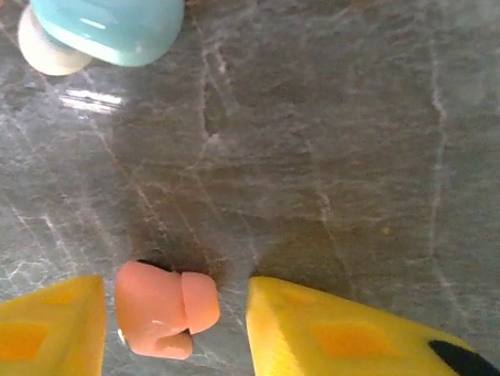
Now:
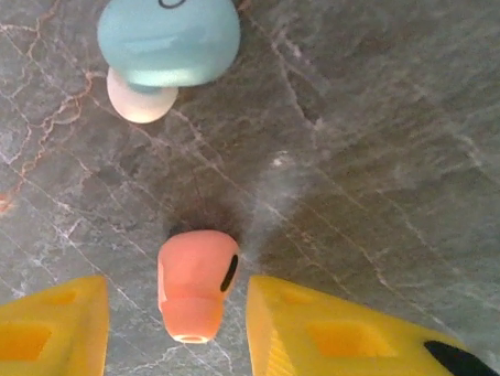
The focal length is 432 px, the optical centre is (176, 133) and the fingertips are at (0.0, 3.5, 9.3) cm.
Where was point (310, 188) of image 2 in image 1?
[182, 187]
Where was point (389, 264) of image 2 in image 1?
[222, 269]
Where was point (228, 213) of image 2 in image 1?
[98, 181]
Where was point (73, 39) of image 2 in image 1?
out of view
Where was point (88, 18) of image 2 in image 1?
out of view
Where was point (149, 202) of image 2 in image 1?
[22, 143]
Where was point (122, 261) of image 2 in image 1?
out of view
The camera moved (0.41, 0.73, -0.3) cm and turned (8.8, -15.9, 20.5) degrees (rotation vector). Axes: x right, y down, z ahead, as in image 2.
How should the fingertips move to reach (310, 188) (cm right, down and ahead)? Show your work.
Match in image 1: (182, 187)
Lens distortion: small
Corrected for the turn = (182, 187) rotated by (-8.8, 15.9, -20.5) degrees = (338, 231)
Shift in y = 231 - 188 = 43 px
Pixels from centre = 231 - 133 = 98 px
Depth = (focal length * move down - pixels from centre * move ahead) / shift = (432 * 0.73 - 98 * (-0.3)) / 43 = (315.36 - (-29.4)) / 43 = 344.76 / 43 = 8.0 cm
Right of the camera = (x - centre x) * depth / focal length = (310 - 176) * 8.0 / 432 = 2.5 cm
Down from the camera = (y - centre y) * depth / focal length = (188 - 133) * 8.0 / 432 = 1.0 cm
From the fingertips = (right, down, depth) - fingertips = (2.5, 1.0, 8.0) - (0.0, 3.5, 9.3) = (2.5, -2.5, -1.3) cm
Is that point where the fingertips would close? no
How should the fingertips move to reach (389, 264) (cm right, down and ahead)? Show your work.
Match in image 1: (222, 269)
Lens distortion: small
Corrected for the turn = (222, 269) rotated by (-8.8, 15.9, -20.5) degrees = (422, 309)
Shift in y = 309 - 264 = 45 px
Pixels from centre = 309 - 133 = 176 px
Depth = (focal length * move down - pixels from centre * move ahead) / shift = (432 * 0.73 - 176 * (-0.3)) / 45 = (315.36 - (-52.8)) / 45 = 368.16 / 45 = 8.2 cm
Right of the camera = (x - centre x) * depth / focal length = (389 - 176) * 8.2 / 432 = 4.0 cm
Down from the camera = (y - centre y) * depth / focal length = (264 - 133) * 8.2 / 432 = 2.5 cm
From the fingertips = (right, down, depth) - fingertips = (4.0, 2.5, 8.2) - (0.0, 3.5, 9.3) = (4.0, -1.0, -1.1) cm
Is that point where the fingertips would close? maybe
